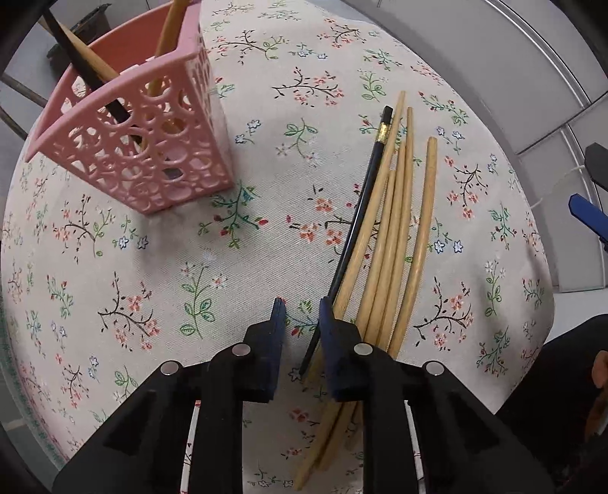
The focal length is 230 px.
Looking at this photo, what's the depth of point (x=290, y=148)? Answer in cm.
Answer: About 14.6 cm
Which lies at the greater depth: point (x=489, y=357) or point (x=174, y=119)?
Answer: Point (x=489, y=357)
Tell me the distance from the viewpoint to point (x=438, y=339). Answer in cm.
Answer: About 13.3 cm
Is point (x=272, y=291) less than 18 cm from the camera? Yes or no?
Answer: Yes
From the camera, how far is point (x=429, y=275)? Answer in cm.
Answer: About 14.0 cm
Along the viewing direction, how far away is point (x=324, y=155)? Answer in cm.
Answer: About 14.7 cm
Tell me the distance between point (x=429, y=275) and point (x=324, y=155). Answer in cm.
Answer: About 10.7 cm
